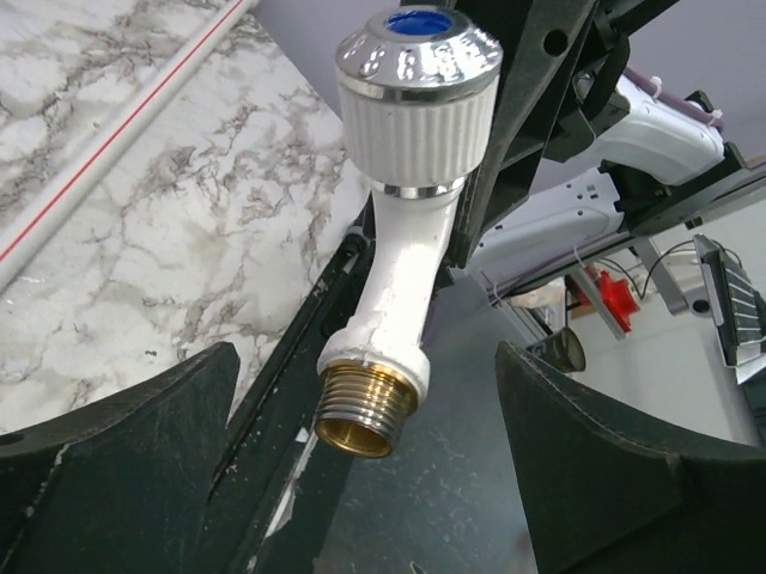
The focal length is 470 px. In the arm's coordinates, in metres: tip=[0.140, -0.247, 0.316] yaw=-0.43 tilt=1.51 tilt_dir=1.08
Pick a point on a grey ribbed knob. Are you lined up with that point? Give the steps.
Grey ribbed knob: at (419, 71)
Where the gripper would land, going straight down: (70, 495)
Gap right in the picture ~ -0.048 m, after correcting for the viewing angle (in raw pixels, the point is right of the landing spot)
Gap up in the picture ~ 0.022 m
Picture right, in the arm's axes = (cos(yaw), sin(yaw)) = (cos(-0.43), sin(-0.43)) = (0.909, -0.417)
Picture up, in the arm's axes = (-sin(yaw), cos(yaw)) = (0.417, 0.909)
Move = gap right * picture right + gap up * picture up = -0.048 * (0.909, -0.417) + 0.022 * (0.417, 0.909) = (-0.034, 0.040) m
Goal = tip + move = (0.140, -0.247) + (-0.034, 0.040) = (0.106, -0.207) m
Distance to move = sqrt((-0.034)**2 + 0.040**2) = 0.052 m
Lined up (within 0.02 m)? 0.052 >= 0.02, so no
